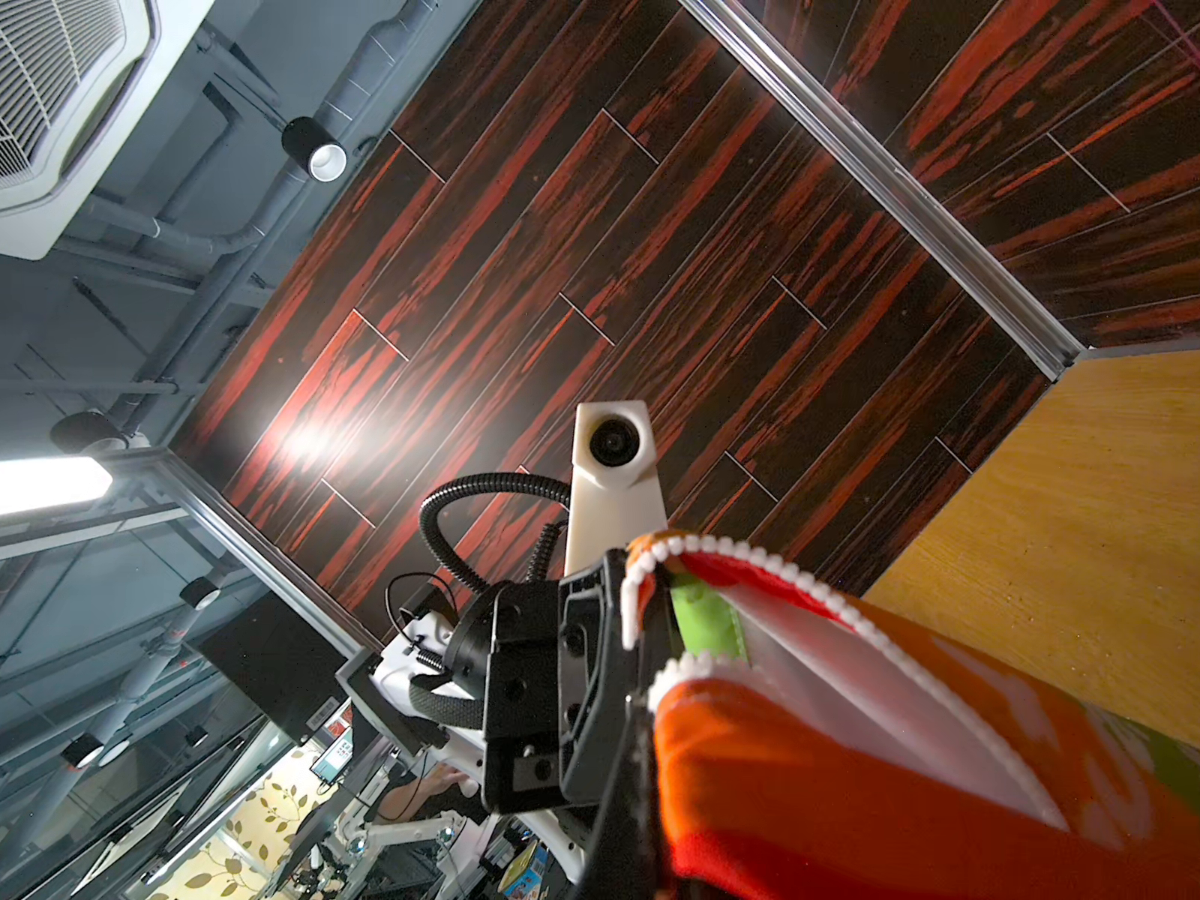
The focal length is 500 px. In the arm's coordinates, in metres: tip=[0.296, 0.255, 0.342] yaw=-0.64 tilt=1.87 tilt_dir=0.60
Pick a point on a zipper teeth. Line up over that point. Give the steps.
Zipper teeth: pixel (673, 545)
Where the gripper would land: below the image
Offset right in the image ≈ 0.025 m
Offset up in the image ≈ 0.012 m
Image right, in the arm's axes = (cos(yaw), sin(yaw)) = (cos(-0.64), sin(-0.64)) = (0.802, -0.597)
Image up, in the arm's axes = (-sin(yaw), cos(yaw)) = (0.597, 0.802)
Move = offset right * image right + offset up * image up = 0.025 * (0.802, -0.597) + 0.012 * (0.597, 0.802) = (0.027, -0.005) m
Target = tip + move = (0.296, 0.255) + (0.027, -0.005) = (0.323, 0.250) m
Length of the move = sqrt(0.027^2 + (-0.005)^2) = 0.027 m
Lined up to begin with (within 0.02 m)? 0.027 >= 0.02, so no
